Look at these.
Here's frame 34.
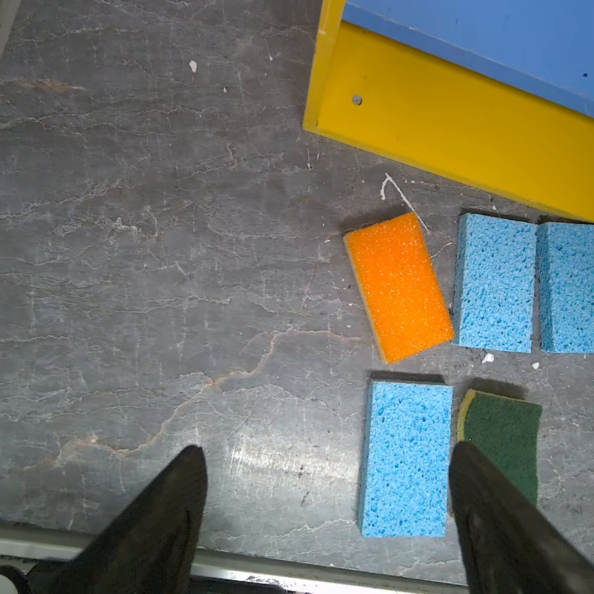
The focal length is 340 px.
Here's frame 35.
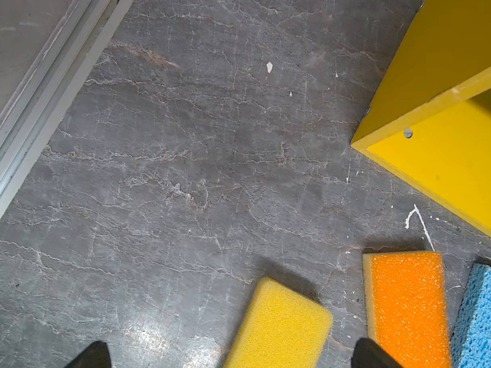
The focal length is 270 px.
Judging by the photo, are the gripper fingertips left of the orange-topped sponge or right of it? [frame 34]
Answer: left
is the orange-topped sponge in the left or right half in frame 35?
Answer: right
